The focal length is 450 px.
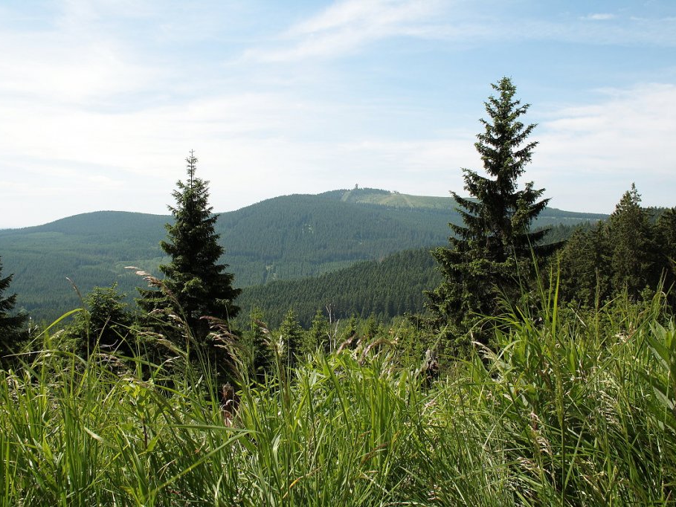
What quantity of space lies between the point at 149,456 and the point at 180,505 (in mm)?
192

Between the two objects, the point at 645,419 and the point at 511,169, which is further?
the point at 511,169

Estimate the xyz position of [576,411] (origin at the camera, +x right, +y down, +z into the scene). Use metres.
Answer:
(0.89, 0.59, 1.72)

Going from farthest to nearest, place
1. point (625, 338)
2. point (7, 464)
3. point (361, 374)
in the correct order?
point (361, 374), point (625, 338), point (7, 464)

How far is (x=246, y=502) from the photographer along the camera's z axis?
1443 millimetres

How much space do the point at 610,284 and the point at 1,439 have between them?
51.4 metres

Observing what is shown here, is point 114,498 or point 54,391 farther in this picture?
point 54,391

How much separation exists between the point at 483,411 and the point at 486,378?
0.19 m

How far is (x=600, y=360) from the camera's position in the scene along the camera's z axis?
2082mm

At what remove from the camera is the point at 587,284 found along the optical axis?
41034 mm

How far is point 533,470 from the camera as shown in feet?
4.88

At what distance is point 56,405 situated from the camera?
1.82 metres

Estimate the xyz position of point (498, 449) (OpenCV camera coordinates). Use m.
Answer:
(0.60, 0.73, 1.70)

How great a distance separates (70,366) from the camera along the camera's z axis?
1.90 metres

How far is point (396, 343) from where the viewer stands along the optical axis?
2612 millimetres

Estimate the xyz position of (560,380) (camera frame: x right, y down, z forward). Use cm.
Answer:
(61, 35, 126)

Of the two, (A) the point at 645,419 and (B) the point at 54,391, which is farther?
(B) the point at 54,391

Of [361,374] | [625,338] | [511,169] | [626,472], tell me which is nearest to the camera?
[626,472]

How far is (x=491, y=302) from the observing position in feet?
62.2

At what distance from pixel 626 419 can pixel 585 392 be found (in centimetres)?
15

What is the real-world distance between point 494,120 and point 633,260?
28.9 metres

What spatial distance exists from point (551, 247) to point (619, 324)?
20744mm

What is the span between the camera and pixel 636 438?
61.7 inches
